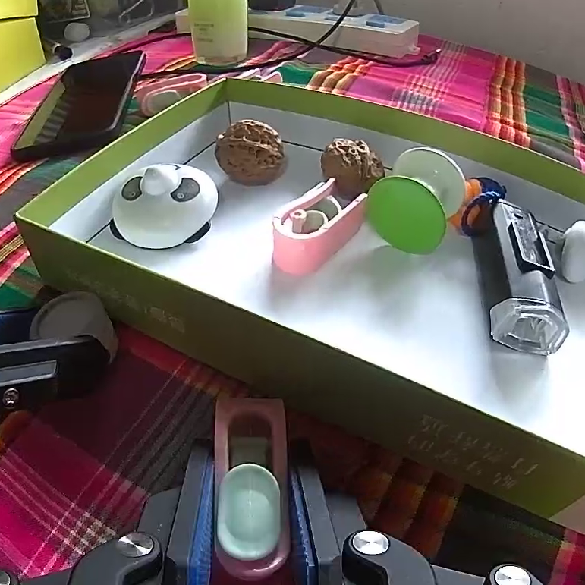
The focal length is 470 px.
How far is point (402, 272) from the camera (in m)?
0.171
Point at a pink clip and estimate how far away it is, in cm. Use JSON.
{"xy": [305, 240], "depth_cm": 16.0}
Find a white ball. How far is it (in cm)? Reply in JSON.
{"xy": [583, 247], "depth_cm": 14.7}
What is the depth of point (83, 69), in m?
0.335
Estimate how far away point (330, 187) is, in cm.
18.3
